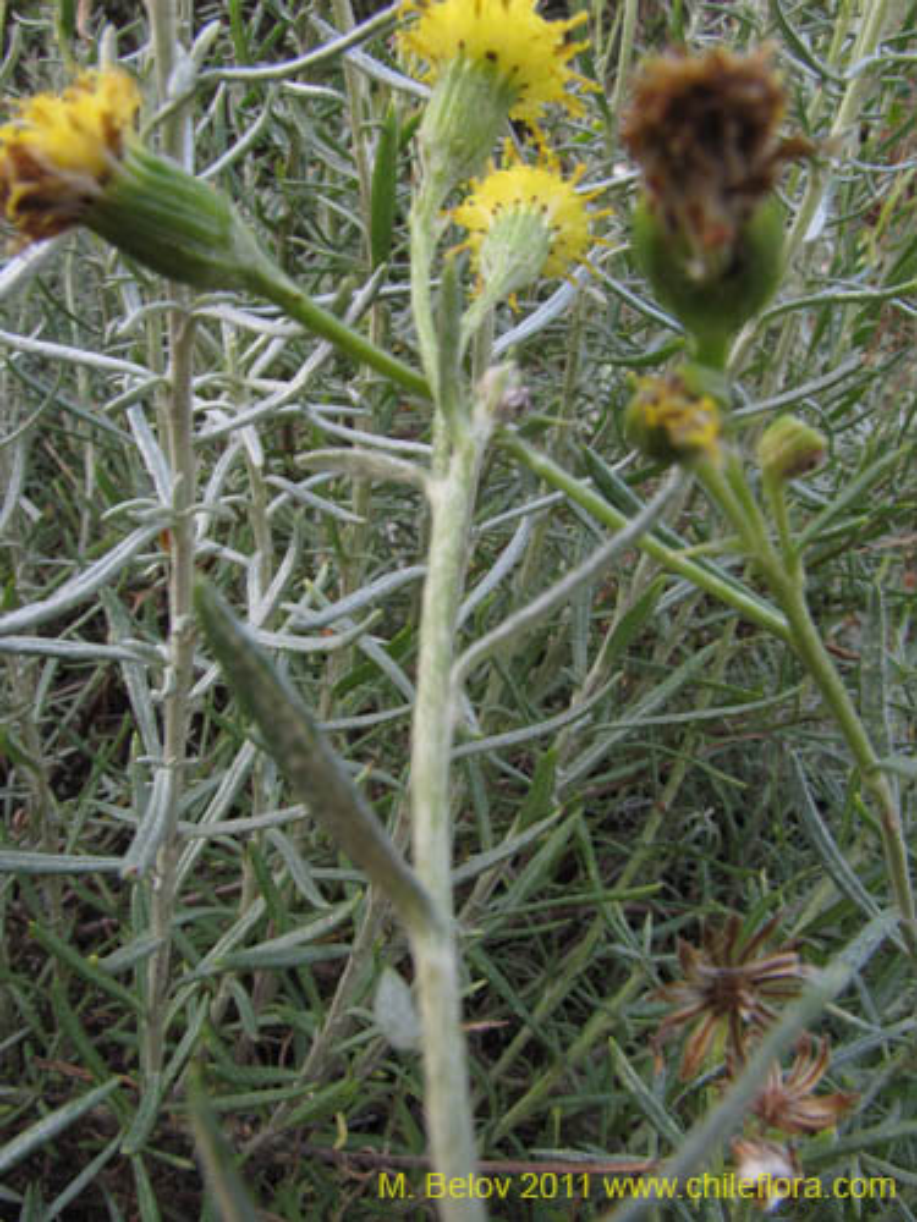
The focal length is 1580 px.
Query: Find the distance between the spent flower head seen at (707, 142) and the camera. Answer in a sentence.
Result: The spent flower head seen at (707, 142) lies at roughly 10.7 cm from the camera.
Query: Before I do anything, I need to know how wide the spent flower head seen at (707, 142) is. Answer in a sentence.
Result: From the image, the width of the spent flower head seen at (707, 142) is estimated at 1.2 cm.
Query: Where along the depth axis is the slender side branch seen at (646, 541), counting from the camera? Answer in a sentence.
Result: From where the picture was taken, the slender side branch seen at (646, 541) is about 11.9 cm away.
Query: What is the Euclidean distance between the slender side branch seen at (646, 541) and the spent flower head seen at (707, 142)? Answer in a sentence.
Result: A string stretched from the slender side branch seen at (646, 541) to the spent flower head seen at (707, 142) would measure 2.9 cm.
